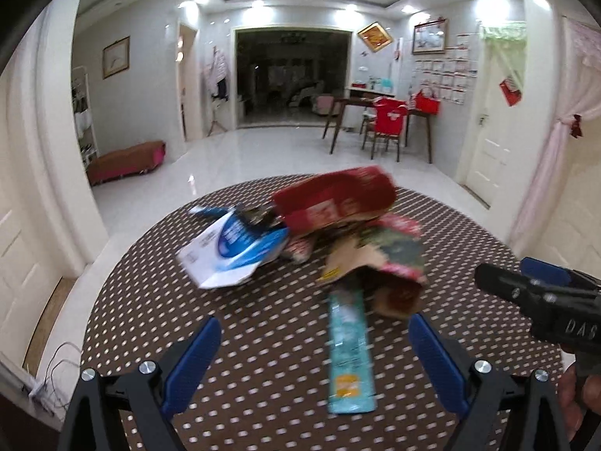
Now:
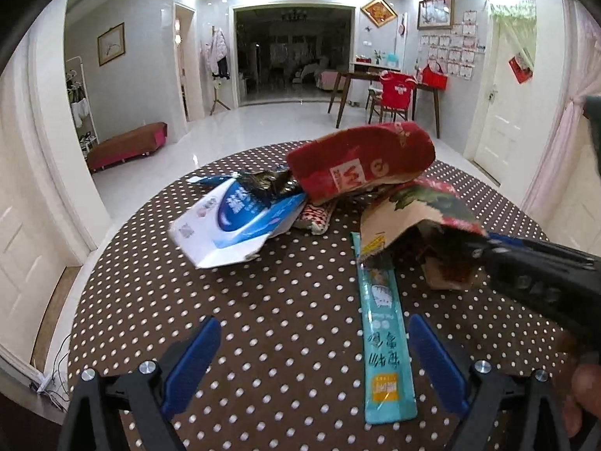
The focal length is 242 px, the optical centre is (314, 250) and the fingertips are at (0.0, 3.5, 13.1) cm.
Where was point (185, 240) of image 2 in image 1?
[190, 265]
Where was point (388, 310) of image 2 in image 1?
[352, 325]
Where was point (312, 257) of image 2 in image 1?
[294, 282]
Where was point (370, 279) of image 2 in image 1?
[339, 300]
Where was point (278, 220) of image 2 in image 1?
[267, 251]
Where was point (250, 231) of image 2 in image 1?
[244, 259]
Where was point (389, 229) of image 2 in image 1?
[342, 267]
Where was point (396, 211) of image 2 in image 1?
[354, 249]
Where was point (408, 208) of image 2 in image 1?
[361, 250]
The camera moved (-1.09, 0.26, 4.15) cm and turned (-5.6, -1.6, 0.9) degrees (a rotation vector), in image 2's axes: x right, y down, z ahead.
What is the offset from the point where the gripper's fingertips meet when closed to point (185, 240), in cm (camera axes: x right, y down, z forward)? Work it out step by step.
Match in image 1: (190, 265)
Lens distortion: too large to triangulate
Depth by eye ≈ 15.6 cm
Right of the camera ≈ -9.3 cm
Down from the camera ≈ -0.7 cm
From the fingertips = (right, down, depth) - fingertips = (-9.3, -0.7, 15.6) - (0.0, 3.5, 13.1) = (-9.3, -4.2, 2.5) cm
If I closed now, would that point be between the fingertips? no
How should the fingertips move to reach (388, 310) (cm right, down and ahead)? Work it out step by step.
Match in image 1: (352, 325)
Lens distortion: too large to triangulate
Depth by eye ≈ 14.9 cm
Right of the camera ≈ 4.8 cm
Down from the camera ≈ 3.9 cm
From the fingertips = (right, down, depth) - fingertips = (4.8, 3.9, 14.9) - (0.0, 3.5, 13.1) = (4.8, 0.4, 1.8) cm
If I closed now, would that point be between the fingertips? no
